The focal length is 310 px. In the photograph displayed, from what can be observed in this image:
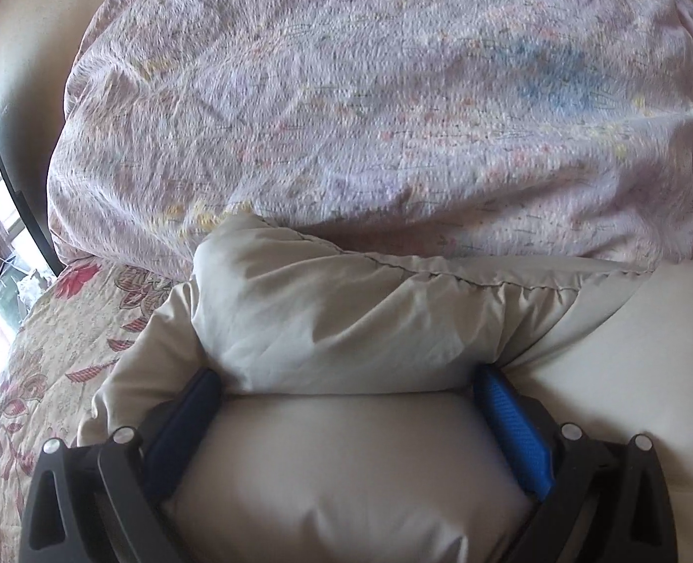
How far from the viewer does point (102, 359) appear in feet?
0.514

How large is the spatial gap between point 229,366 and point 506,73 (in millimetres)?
171

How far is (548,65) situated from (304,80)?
12.2cm

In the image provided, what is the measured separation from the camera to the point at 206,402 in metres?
0.095

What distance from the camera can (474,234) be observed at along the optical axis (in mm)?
127

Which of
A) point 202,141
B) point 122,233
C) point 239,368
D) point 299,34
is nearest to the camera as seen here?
point 239,368

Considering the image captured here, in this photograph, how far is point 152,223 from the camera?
0.532 feet

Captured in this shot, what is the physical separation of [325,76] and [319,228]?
7.9 centimetres

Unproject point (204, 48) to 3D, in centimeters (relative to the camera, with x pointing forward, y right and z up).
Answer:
(14.1, -9.5, 15.5)

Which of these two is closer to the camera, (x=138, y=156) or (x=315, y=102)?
(x=315, y=102)

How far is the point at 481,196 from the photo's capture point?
4.51 inches

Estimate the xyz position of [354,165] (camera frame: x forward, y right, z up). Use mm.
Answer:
(133, 4, 53)

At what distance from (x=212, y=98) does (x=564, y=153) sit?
0.189 m

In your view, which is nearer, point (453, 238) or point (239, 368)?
point (239, 368)

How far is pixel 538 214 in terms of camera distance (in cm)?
11.1

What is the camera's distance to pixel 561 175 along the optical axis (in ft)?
0.324

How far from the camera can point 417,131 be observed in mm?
124
